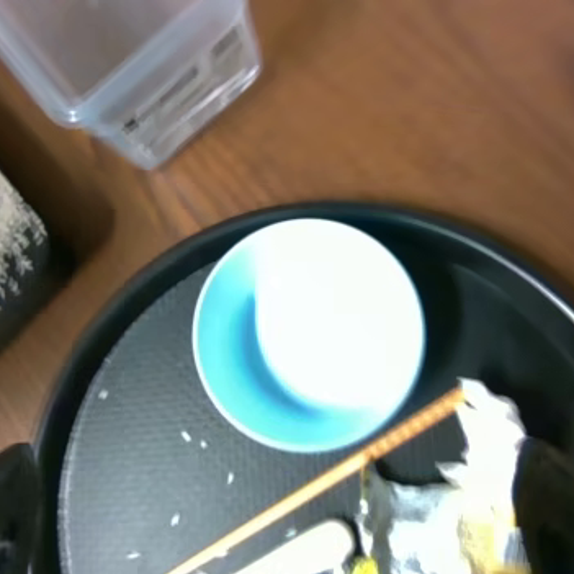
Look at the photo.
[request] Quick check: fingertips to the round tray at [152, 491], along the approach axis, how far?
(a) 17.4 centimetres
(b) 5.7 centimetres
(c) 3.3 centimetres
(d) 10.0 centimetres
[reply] a
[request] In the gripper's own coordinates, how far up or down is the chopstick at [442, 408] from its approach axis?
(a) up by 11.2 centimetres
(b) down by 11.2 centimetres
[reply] b
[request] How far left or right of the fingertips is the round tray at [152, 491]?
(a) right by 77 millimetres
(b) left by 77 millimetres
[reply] b
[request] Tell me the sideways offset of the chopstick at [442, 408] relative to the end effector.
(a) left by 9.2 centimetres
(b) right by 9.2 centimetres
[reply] b
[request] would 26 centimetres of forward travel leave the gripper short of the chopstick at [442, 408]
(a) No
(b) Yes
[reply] a
